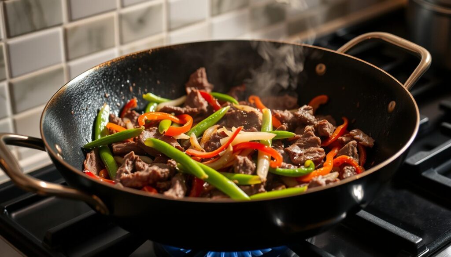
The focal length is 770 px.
Measured from the camera, the seared beef piece at 143,175 is 60cm away.
In this image, the depth of the pot handle at 398,43 is roughly 70cm.
Relative to the camera, the sliced onion at 249,137 sits at a depth of 65cm.
From where the picture was taken, the stir fry at 223,144 is about 65cm away.
In camera coordinates, the wok interior at 226,73 has a depth of 79cm.
In this image, the depth of the green bell pepper strip at 105,148 is roughly 68cm.
